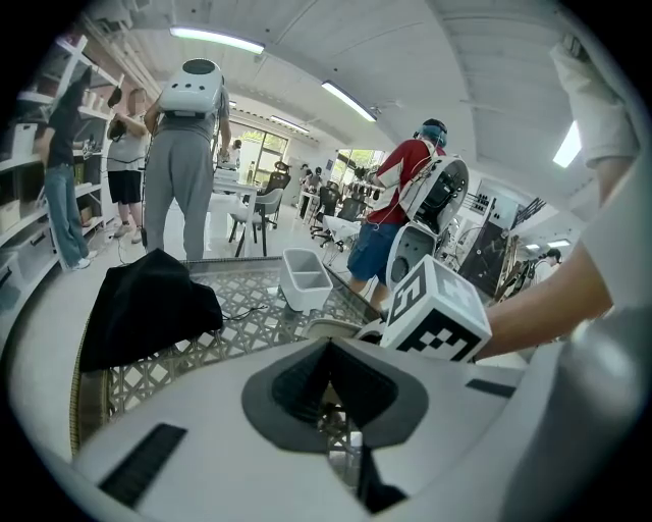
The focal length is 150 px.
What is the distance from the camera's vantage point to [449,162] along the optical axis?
0.567 metres

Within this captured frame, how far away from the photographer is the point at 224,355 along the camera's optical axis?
191 mm

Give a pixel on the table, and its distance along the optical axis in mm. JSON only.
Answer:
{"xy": [240, 188], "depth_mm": 1090}

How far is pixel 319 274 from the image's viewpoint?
365 mm

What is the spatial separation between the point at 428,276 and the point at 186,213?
1.206 meters

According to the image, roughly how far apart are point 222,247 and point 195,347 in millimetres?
1842

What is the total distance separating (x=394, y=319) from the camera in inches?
4.59

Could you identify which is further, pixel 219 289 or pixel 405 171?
pixel 405 171

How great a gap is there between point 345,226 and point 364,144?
3.849 meters

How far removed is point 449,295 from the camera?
0.088 meters

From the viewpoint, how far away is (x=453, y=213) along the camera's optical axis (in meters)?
0.720

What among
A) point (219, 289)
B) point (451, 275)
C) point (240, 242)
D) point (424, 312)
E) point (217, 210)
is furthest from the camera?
point (240, 242)

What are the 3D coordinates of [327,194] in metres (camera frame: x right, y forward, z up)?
(0.050, 2.988, 1.393)

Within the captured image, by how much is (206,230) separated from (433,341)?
2569 mm

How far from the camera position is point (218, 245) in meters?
1.670

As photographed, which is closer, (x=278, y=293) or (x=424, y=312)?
(x=424, y=312)

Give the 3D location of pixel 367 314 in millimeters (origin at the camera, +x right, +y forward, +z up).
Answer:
(116, 402, -145)

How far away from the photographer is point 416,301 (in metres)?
0.098
